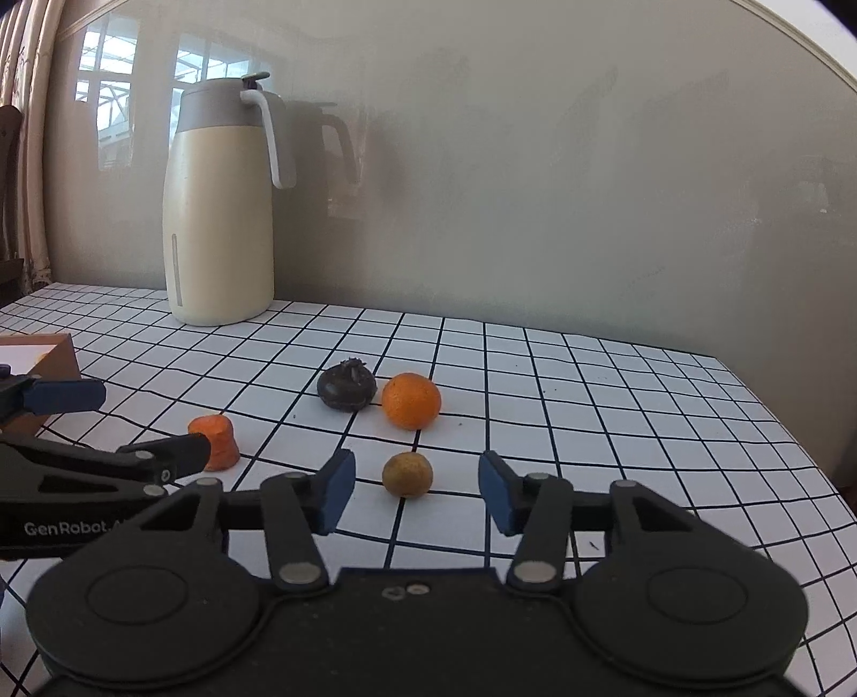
### What's the actual width across the brownish-yellow round fruit at pixel (406, 475) (cm)?
2.7 cm

### What's the dark fruit at pixel (346, 385)'s width?
(A) 6.5 cm (B) 4.1 cm (C) 2.6 cm (D) 1.7 cm
B

### Judging from the image, how far is the cream thermos jug at pixel (230, 148) from the dark fruit at pixel (346, 385)?
(A) 27.9 cm (B) 16.1 cm (C) 9.3 cm (D) 48.1 cm
A

### Depth of the cream thermos jug at pixel (230, 148) from the viewer?
(A) 58.3 cm (B) 33.3 cm
B

### depth of the dark fruit at pixel (346, 385)
(A) 27.8 cm (B) 13.9 cm (C) 7.0 cm
A

